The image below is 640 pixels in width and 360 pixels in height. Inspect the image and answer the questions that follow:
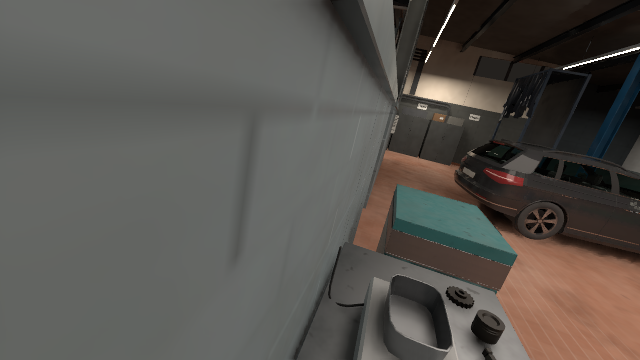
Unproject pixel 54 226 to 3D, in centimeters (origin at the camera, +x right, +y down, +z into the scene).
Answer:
(-7.9, 1.4, 7.8)

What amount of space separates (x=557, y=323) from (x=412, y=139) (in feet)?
28.634

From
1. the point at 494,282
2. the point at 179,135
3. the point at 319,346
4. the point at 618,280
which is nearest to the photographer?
the point at 179,135

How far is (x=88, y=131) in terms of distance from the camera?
79 millimetres

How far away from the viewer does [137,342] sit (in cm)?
12.4

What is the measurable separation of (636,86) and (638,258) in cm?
375.2

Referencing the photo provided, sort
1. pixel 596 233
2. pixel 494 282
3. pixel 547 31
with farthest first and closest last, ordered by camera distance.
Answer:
pixel 547 31
pixel 596 233
pixel 494 282

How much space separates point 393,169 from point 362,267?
667.5 cm

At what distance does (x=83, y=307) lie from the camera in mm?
93

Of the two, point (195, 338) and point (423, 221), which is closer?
point (195, 338)

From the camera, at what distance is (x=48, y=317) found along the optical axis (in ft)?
0.273

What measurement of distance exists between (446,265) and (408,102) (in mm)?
10457

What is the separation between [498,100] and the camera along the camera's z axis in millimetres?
9887

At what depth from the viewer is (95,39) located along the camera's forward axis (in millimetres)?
74

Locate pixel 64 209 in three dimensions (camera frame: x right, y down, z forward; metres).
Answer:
(-0.077, 0.009, 0.079)

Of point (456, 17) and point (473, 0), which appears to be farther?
point (456, 17)

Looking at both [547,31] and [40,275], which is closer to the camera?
[40,275]

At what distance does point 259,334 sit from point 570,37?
9232 millimetres

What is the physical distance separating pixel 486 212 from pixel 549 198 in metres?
1.267

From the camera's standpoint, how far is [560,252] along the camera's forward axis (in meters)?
4.113

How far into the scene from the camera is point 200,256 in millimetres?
154

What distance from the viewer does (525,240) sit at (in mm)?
4292

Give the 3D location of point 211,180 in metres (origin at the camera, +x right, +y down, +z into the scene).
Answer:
(-0.060, 0.000, 0.144)
